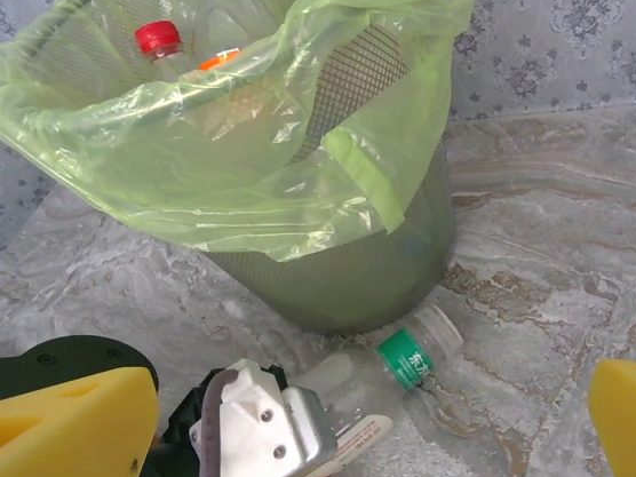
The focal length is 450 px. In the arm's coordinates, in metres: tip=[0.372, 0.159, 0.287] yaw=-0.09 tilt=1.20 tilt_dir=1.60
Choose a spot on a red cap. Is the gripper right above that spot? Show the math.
Red cap: at (158, 37)
Where the gripper would land: below the picture
Offset right in the picture ~ -0.171 m
Offset up in the picture ~ 0.295 m
Picture right, in the arm's axes = (cos(yaw), sin(yaw)) = (cos(-0.09), sin(-0.09)) = (0.996, -0.090)
Picture up, in the arm's axes = (-sin(yaw), cos(yaw)) = (0.090, 0.996)
Move = offset right * picture right + offset up * picture up = -0.171 * (0.996, -0.090) + 0.295 * (0.090, 0.996) = (-0.144, 0.309) m
Goal = tip + move = (0.372, 0.159) + (-0.144, 0.309) = (0.228, 0.468) m
Length of the move = sqrt((-0.144)**2 + 0.309**2) = 0.341 m
Lined up (within 0.02 m)? 0.341 >= 0.02, so no
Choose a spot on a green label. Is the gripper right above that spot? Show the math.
Green label: at (406, 357)
Where the gripper would land: below the picture
Offset right in the picture ~ -0.040 m
Offset up in the picture ~ 0.105 m
Picture right, in the arm's axes = (cos(yaw), sin(yaw)) = (cos(-0.09), sin(-0.09)) = (0.996, -0.090)
Picture up, in the arm's axes = (-sin(yaw), cos(yaw)) = (0.090, 0.996)
Move = offset right * picture right + offset up * picture up = -0.040 * (0.996, -0.090) + 0.105 * (0.090, 0.996) = (-0.030, 0.108) m
Goal = tip + move = (0.372, 0.159) + (-0.030, 0.108) = (0.342, 0.267) m
Length of the move = sqrt((-0.030)**2 + 0.108**2) = 0.112 m
Lined up (within 0.02 m)? 0.112 >= 0.02, so no
